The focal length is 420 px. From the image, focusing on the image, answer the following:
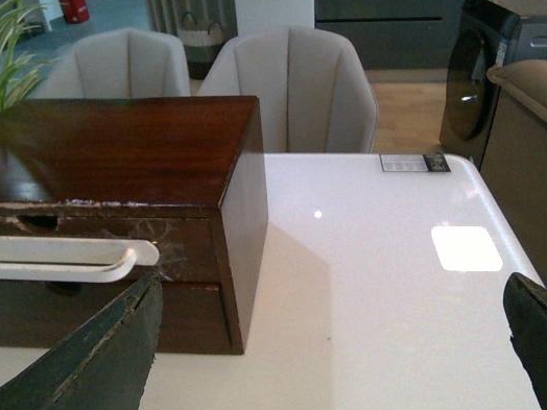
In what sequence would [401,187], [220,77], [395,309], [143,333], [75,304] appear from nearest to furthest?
1. [143,333]
2. [75,304]
3. [395,309]
4. [401,187]
5. [220,77]

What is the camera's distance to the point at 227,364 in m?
0.471

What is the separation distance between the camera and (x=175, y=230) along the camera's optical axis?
371 millimetres

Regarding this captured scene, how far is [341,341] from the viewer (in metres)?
0.493

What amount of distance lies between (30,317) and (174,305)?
165 mm

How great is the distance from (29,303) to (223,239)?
0.758ft

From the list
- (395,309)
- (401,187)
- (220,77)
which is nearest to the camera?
(395,309)

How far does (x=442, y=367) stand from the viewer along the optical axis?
1.509 feet

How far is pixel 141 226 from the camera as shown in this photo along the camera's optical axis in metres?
0.373

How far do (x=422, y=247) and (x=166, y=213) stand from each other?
0.421 metres

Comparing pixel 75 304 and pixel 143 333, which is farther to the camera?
pixel 75 304

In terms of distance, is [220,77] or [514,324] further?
[220,77]

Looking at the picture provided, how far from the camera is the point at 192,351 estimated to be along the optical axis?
47.4cm

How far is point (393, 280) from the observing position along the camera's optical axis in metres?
0.574

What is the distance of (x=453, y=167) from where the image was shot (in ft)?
2.643

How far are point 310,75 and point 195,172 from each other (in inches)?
32.02

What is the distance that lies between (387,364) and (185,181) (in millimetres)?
303

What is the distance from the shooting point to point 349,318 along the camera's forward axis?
0.520 meters

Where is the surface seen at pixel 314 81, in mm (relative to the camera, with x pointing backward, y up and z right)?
(-1125, 338, 113)

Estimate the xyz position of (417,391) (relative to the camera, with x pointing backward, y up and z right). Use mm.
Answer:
(-439, -200, 154)

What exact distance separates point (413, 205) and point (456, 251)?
12.7 cm

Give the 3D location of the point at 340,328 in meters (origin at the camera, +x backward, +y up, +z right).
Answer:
(-0.510, -0.151, 0.083)

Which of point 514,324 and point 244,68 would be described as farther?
point 244,68
